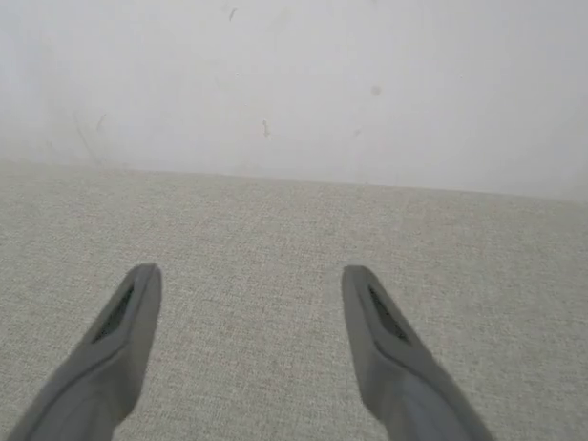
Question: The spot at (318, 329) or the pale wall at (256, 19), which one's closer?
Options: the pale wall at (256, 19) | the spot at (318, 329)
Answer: the spot at (318, 329)

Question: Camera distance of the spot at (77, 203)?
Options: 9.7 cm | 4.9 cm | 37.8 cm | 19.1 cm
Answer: 37.8 cm

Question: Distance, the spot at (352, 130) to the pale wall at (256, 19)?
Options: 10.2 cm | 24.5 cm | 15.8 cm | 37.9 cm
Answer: 15.8 cm

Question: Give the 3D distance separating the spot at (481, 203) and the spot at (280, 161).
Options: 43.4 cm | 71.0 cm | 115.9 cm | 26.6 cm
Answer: 26.6 cm

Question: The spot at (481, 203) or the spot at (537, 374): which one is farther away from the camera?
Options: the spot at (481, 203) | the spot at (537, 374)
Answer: the spot at (481, 203)

